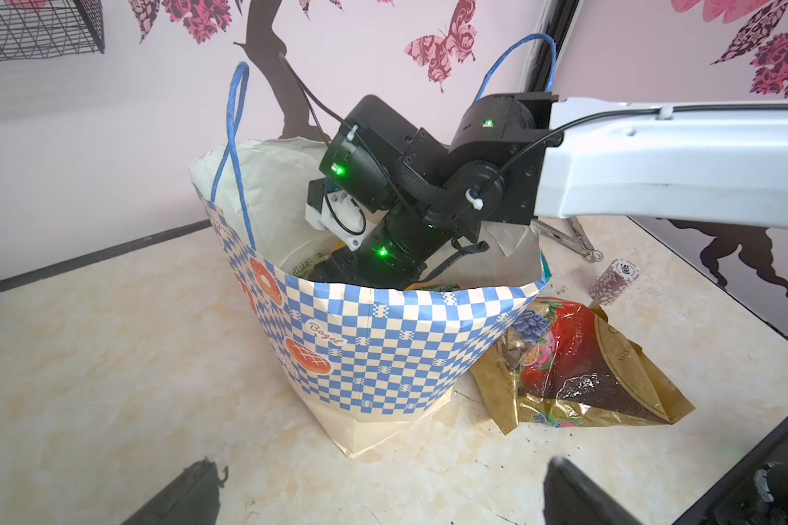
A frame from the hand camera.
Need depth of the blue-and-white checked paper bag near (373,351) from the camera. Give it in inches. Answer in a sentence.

I'd say 10.8 inches.

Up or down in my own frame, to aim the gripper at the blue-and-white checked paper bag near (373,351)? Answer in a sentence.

Go down.

